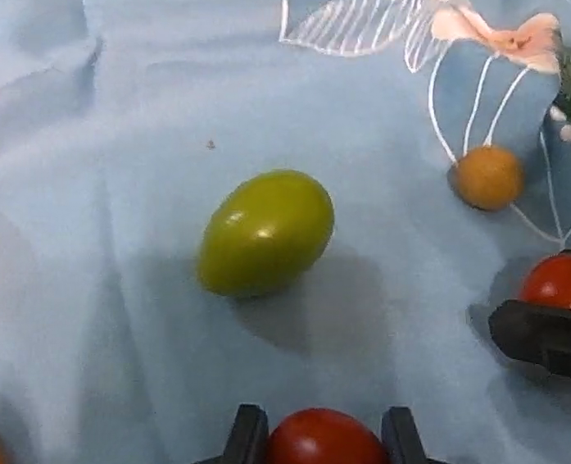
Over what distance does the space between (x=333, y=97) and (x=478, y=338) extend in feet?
0.400

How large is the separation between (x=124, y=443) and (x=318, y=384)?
2.28 inches

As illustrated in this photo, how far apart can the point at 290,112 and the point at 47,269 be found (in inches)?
4.57

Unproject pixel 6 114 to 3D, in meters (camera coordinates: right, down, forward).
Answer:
(-0.111, -0.049, 0.174)

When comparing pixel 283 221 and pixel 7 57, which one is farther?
pixel 7 57

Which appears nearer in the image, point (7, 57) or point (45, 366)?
point (45, 366)

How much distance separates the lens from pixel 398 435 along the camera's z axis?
0.324ft

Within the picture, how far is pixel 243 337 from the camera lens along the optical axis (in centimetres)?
14.7

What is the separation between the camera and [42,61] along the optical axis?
17.6cm

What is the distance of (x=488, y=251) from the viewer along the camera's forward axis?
0.176 metres

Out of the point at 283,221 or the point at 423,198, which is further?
the point at 423,198

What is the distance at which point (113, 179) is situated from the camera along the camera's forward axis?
7.11 inches

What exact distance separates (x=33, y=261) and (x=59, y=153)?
5.0cm

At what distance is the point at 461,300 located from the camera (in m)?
0.162

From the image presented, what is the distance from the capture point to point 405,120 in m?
0.215

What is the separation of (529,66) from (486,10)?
5.06 inches

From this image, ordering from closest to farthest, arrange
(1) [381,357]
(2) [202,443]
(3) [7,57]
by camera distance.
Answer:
(2) [202,443] < (1) [381,357] < (3) [7,57]

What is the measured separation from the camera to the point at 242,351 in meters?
0.144

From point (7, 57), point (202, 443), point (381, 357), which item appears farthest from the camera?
point (7, 57)

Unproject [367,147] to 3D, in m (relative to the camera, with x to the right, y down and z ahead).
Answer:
(0.033, -0.035, 0.203)

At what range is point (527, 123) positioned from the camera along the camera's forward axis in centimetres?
19.2

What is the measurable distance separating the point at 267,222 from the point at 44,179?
0.098 m

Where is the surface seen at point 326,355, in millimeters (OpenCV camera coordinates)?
(12, 37, 146)
